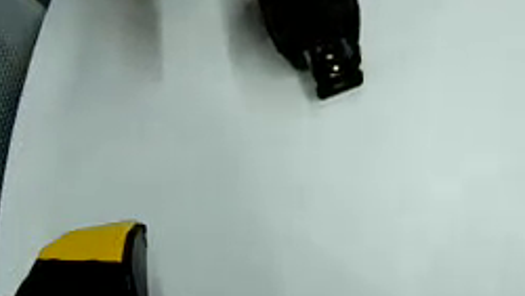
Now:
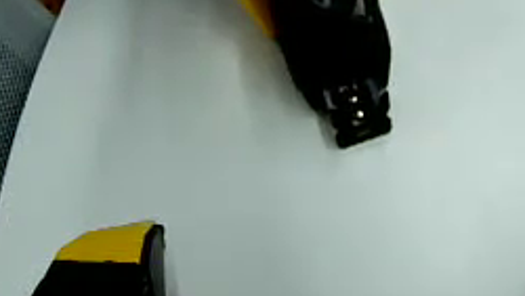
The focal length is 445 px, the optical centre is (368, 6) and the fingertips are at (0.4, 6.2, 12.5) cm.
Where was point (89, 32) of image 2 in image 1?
[79, 22]
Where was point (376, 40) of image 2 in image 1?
[349, 6]
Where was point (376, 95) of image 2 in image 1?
[350, 53]
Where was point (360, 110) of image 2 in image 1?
[335, 65]
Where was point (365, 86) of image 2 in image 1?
[340, 45]
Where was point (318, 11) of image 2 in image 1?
out of view
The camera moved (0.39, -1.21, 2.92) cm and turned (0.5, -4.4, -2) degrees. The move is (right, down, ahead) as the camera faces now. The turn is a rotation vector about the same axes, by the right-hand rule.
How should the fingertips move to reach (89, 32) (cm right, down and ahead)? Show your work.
Same point in image 1: (79, 22)
Lens distortion: too large to triangulate
Estimated depth ≈ 27.6 cm
Right of the camera ≈ -20.1 cm
Down from the camera ≈ 1.9 cm
From the fingertips = (right, down, depth) - fingertips = (-20.1, 1.9, 27.6) - (0.4, 6.2, 12.5) = (-20.5, -4.3, 15.1) cm
Between the fingers? no
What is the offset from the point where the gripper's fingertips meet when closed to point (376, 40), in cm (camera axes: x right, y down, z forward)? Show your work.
Same point in image 1: (349, 6)
Lens distortion: small
Corrected for the turn = (349, 6) rotated by (-0.5, 4.4, 2) degrees = (383, 10)
Parallax in y = 10 - 40 = -30 px
Pixels from centre = 10 - 6 = 4 px
Depth = (focal length · move down - pixels from centre · move ahead) / parallax = (445 · (-1.21) - 4 · 2.92) / (-30) = (-538.45 - 11.68) / (-30) = -550.13 / (-30) = 18.3 cm
Right of the camera = (x - centre x) · depth / focal length = (376 - 368) · 18.3 / 445 = 0.3 cm
Down from the camera = (y - centre y) · depth / focal length = (40 - 6) · 18.3 / 445 = 1.4 cm
From the fingertips = (right, down, depth) - fingertips = (0.3, 1.4, 18.3) - (0.4, 6.2, 12.5) = (-0.1, -4.8, 5.8) cm
Between the fingers? no
